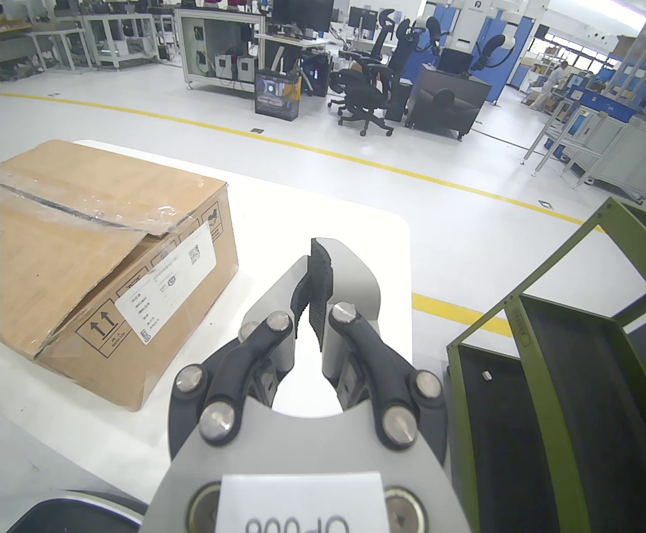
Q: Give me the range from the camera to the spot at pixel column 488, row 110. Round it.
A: Around 3.4 metres
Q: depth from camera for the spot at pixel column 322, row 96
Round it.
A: Around 2.8 metres
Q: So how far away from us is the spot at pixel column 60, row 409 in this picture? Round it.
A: Around 0.2 metres
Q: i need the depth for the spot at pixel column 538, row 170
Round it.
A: Around 2.3 metres
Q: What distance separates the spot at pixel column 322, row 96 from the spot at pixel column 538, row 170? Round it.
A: Around 2.5 metres
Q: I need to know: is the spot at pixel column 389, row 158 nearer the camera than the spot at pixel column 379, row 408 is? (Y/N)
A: N
